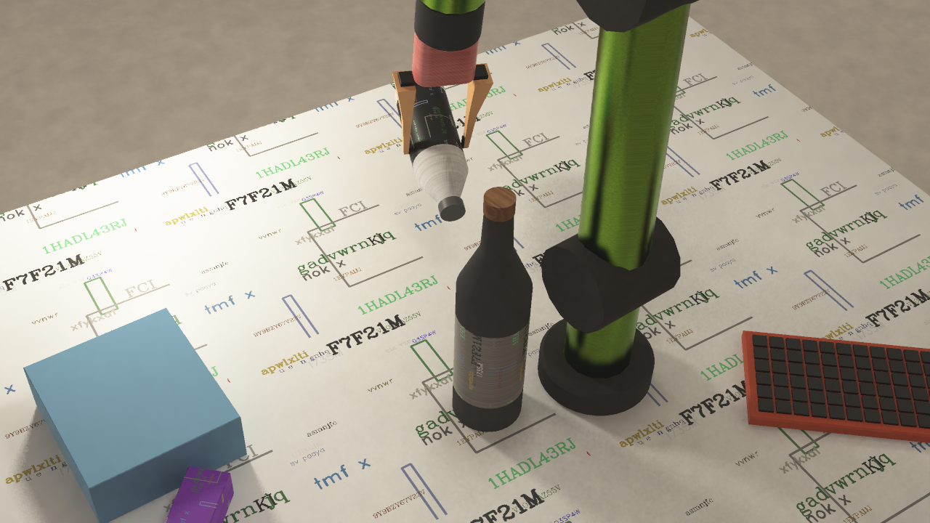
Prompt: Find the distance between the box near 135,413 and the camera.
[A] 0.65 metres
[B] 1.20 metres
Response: [B]

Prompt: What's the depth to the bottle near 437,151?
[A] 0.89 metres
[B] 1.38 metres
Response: [B]

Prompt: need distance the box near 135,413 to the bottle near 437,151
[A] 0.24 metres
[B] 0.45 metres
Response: [B]

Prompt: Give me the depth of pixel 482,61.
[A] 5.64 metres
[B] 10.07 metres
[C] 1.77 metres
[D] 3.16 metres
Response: [C]

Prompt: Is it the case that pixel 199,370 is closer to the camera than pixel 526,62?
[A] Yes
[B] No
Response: [A]

